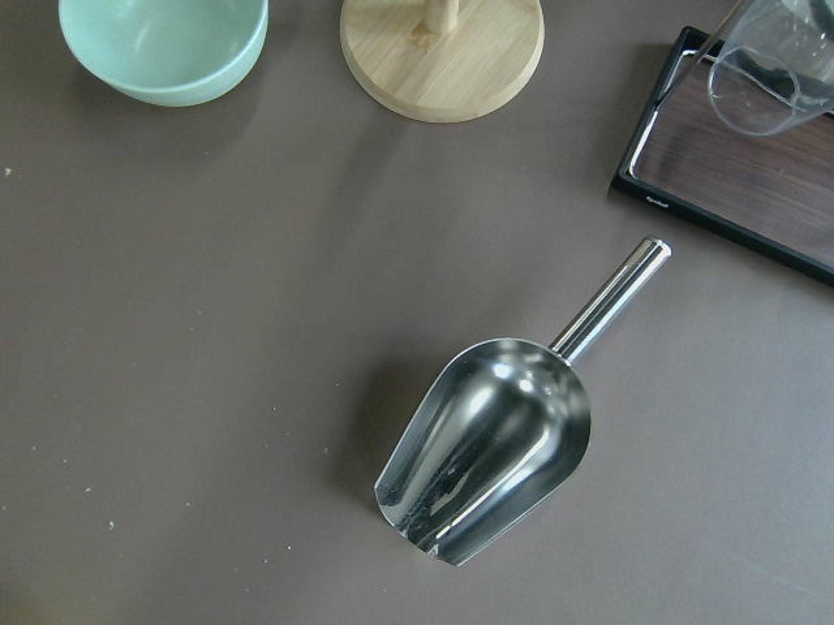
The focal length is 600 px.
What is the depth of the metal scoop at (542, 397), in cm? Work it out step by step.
Physical span ≈ 8.3 cm
Edges: (485, 341), (587, 442)
Span in pixels = √((587 − 485)² + (442 − 341)²) = 144 px
Distance = focal length × physical span / span in pixels = 600 × 8.3 / 144 = 34.6 cm
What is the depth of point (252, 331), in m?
0.40
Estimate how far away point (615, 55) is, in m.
0.45
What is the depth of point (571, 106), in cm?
44.1
